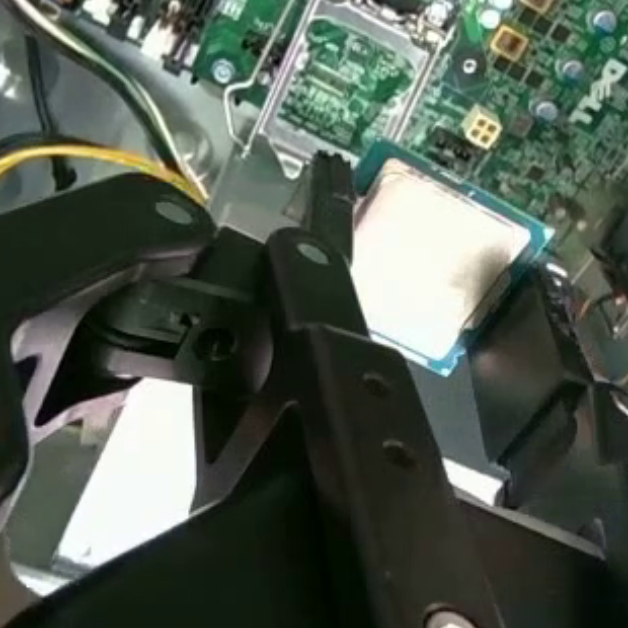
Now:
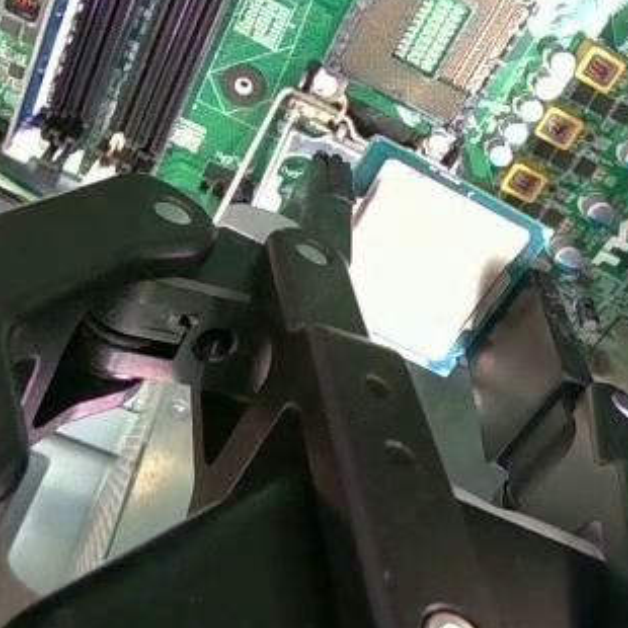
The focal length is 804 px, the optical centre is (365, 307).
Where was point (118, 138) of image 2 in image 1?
[175, 3]
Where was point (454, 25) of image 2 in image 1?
out of view
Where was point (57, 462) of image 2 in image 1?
hidden
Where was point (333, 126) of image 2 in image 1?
out of view
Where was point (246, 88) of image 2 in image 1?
out of view
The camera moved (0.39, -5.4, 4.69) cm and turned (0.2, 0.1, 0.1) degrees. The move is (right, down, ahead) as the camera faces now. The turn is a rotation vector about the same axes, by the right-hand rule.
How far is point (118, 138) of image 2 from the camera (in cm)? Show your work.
Match in image 1: (175, 3)
Lens distortion: small
Corrected for the turn = (175, 3) rotated by (-0.2, -0.1, -0.1) degrees = (173, 6)
Parallax in y = 6 - 138 = -132 px
Pixels from centre = 6 - 307 = -301 px
Depth = (focal length * move down - pixels from centre * move ahead) / parallax = (804 * (-5.4) - (-301) * 4.69) / (-132) = (-4341.6 - (-1411.69)) / (-132) = -2929.91 / (-132) = 22.2 cm
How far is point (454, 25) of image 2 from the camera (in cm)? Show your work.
Match in image 1: out of view, so can't triangulate
Depth by eye ≈ 21.0 cm
